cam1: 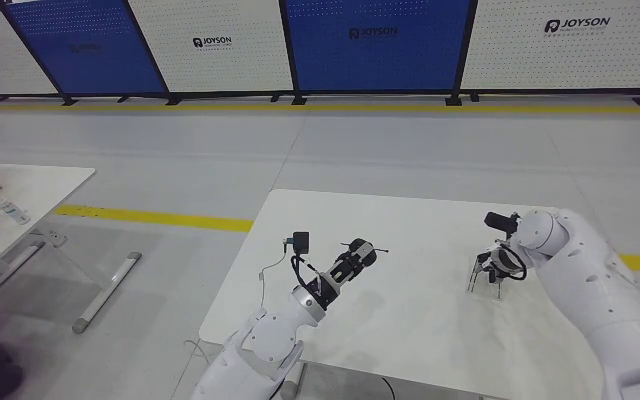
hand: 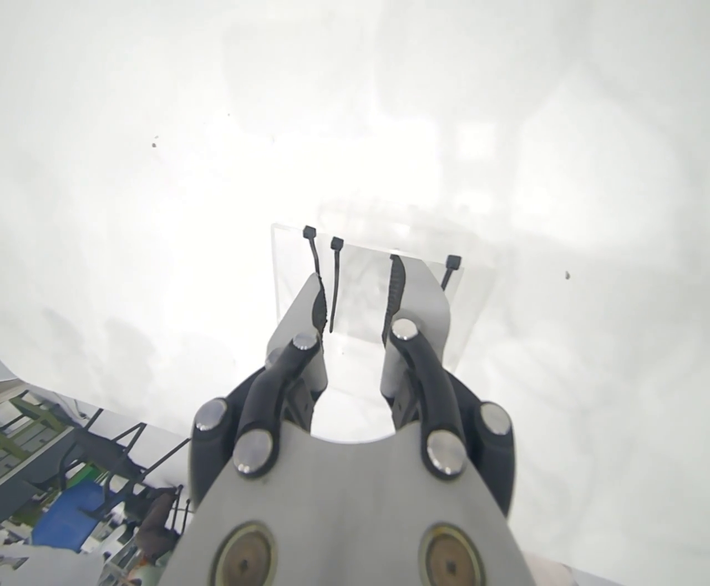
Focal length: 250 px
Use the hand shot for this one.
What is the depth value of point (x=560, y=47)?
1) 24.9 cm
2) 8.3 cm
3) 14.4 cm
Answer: 2) 8.3 cm
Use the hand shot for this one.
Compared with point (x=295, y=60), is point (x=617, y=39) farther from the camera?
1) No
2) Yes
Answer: 1) No
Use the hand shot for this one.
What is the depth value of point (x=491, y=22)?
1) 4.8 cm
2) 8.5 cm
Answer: 2) 8.5 cm
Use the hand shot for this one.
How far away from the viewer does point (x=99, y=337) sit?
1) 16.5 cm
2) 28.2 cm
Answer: 2) 28.2 cm
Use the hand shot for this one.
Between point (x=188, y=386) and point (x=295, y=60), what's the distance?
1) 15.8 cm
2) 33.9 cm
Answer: 2) 33.9 cm
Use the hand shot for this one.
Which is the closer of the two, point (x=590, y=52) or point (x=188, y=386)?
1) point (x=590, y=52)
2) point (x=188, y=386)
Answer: 1) point (x=590, y=52)
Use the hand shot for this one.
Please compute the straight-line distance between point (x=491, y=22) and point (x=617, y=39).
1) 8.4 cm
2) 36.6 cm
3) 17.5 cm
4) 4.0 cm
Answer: 4) 4.0 cm
